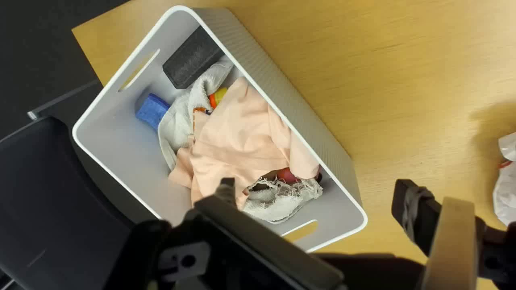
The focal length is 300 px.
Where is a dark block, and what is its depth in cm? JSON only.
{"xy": [193, 58], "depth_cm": 48.8}
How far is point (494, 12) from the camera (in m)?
0.402
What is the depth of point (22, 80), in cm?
164.4
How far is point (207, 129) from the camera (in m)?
0.445
